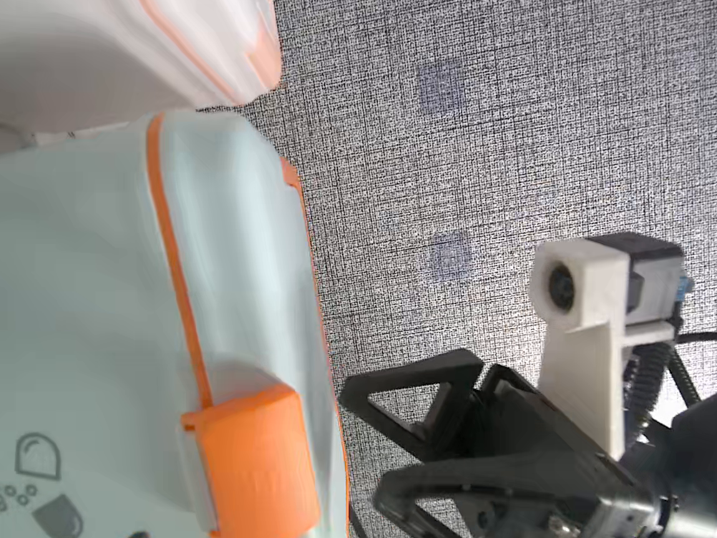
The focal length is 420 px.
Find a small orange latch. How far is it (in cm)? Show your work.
Position in the image: (250, 432)
Edges: (209, 489), (310, 460)
Apparent size = √((310 - 209)² + (489 - 460)²) = 105 px
Actual size ≈ 3.1 cm
Depth = focal length · actual size / apparent size = 420 · 3.1 / 105 = 12.4 cm
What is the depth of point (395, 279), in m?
0.663
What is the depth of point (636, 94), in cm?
60.5
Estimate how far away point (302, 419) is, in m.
0.131
